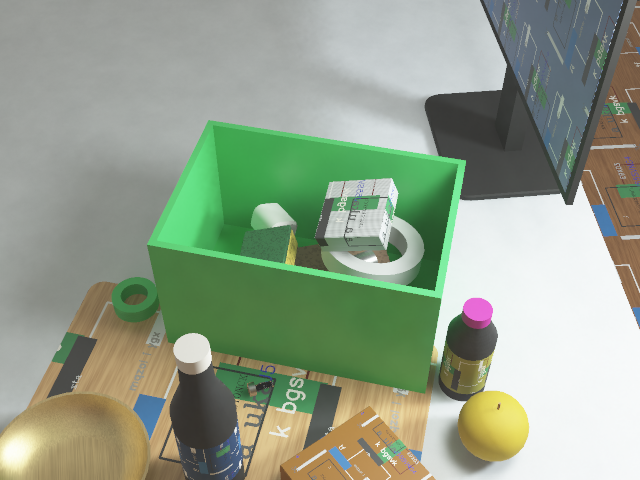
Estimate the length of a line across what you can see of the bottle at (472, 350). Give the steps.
Physical span ≈ 5.0 cm
Endpoints: (445, 343), (492, 355)
Span in the image = √((492 - 445)² + (355 - 343)²) = 49 px
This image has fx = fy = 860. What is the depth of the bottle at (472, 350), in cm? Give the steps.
Distance from the camera = focal length × physical span / span in the image = 860 × 5.0 / 49 = 87.8 cm
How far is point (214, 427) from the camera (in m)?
0.76
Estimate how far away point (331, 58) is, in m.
1.37
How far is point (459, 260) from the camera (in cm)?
108.6
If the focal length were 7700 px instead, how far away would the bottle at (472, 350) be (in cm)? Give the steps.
Distance from the camera = focal length × physical span / span in the image = 7700 × 5.0 / 49 = 785.7 cm
